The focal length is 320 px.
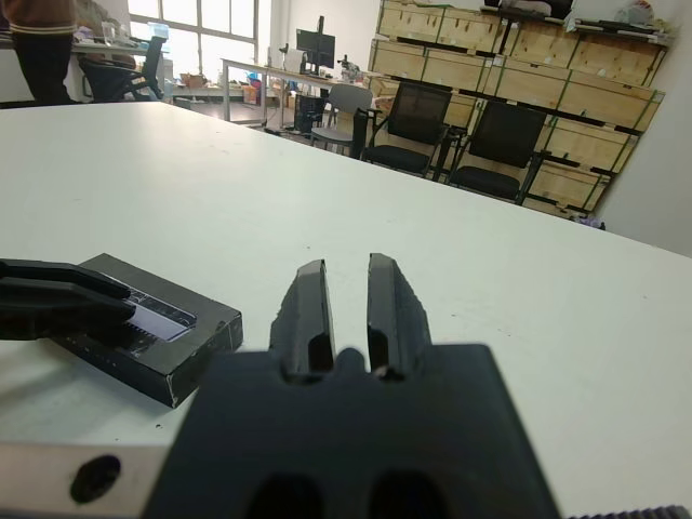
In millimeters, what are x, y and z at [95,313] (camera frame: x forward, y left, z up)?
(161, 132, -18)

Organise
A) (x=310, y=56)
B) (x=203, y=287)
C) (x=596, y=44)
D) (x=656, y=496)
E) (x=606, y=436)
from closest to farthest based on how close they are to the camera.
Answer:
(x=656, y=496), (x=606, y=436), (x=203, y=287), (x=596, y=44), (x=310, y=56)

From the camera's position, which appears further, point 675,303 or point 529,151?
point 529,151

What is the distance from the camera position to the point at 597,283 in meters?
0.366

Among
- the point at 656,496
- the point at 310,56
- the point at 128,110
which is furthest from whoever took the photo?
the point at 310,56

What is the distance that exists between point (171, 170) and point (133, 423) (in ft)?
1.288

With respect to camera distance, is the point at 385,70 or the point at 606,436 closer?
the point at 606,436

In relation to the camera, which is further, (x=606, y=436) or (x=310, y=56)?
(x=310, y=56)

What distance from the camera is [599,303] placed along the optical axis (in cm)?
32.9

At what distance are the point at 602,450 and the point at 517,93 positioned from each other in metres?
2.649

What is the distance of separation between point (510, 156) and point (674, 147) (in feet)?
2.933

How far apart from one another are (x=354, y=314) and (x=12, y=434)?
195 millimetres

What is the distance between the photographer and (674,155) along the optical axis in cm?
182.4

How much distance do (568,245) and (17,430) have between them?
21.93 inches

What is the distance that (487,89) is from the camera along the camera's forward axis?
7.625 feet

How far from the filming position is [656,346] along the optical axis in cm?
28.0

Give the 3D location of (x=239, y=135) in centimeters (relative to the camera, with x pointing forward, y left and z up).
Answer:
(67.1, 24.7, 29.6)

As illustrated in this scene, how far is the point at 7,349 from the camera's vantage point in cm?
17.3

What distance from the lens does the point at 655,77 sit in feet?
6.490

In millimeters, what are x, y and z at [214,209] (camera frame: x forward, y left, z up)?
(363, 161, 77)

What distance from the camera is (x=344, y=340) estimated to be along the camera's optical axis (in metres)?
0.223

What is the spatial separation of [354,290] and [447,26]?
2888 mm

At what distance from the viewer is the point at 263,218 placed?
36.3 centimetres
